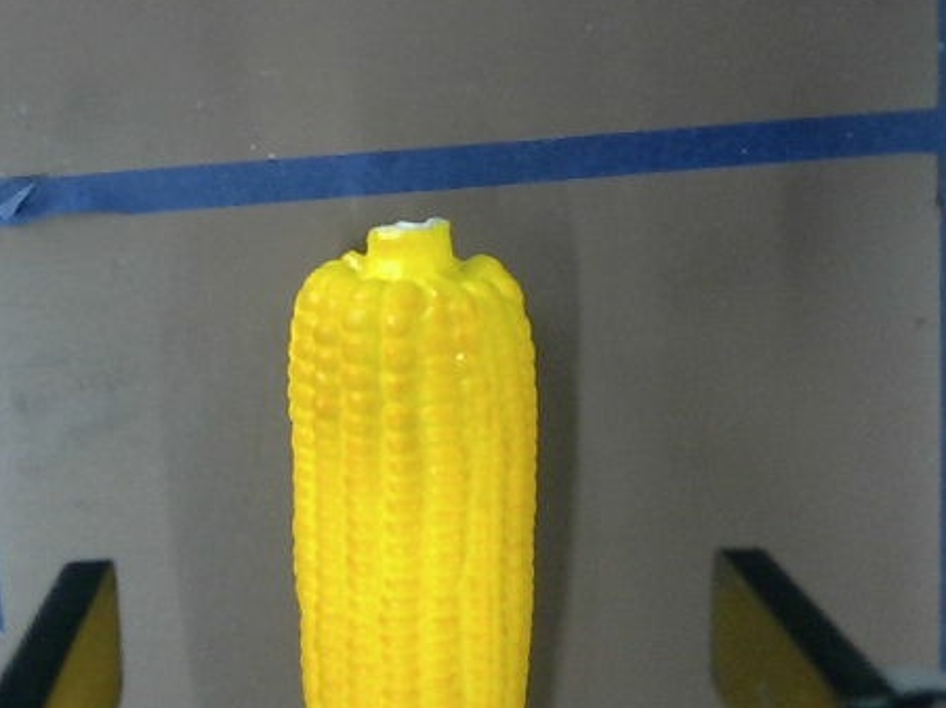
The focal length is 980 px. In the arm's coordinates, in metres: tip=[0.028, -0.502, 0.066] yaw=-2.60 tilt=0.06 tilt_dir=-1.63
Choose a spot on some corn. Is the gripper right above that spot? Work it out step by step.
Corn: pixel (413, 396)
Spot straight below the gripper: (395, 519)
Error right in the picture ≈ 0.004 m
Error up in the picture ≈ 0.023 m
Picture right, in the arm's axes = (cos(yaw), sin(yaw)) = (cos(-2.60), sin(-2.60)) = (-0.857, -0.516)
Picture up, in the arm's axes = (-sin(yaw), cos(yaw)) = (0.516, -0.857)
Move = error right * picture right + error up * picture up = 0.004 * (-0.857, -0.516) + 0.023 * (0.516, -0.857) = (0.008, -0.022) m
Goal = tip + move = (0.028, -0.502) + (0.008, -0.022) = (0.036, -0.524) m
Length of the move = sqrt(0.008^2 + (-0.022)^2) = 0.023 m
Lined up (within 0.02 m)? 0.023 >= 0.02, so no
